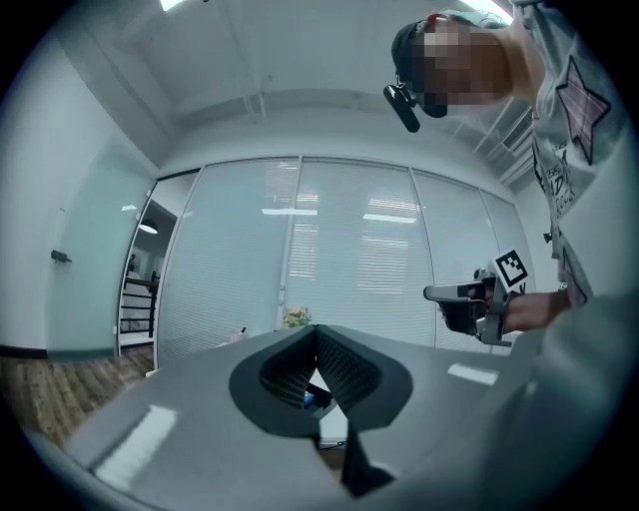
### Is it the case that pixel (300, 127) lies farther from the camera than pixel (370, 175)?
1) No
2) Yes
2

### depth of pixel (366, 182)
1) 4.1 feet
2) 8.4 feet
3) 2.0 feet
1

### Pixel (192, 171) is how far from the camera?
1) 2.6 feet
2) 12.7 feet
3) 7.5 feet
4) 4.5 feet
4

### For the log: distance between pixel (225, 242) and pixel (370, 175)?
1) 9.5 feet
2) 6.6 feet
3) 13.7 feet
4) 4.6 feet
4

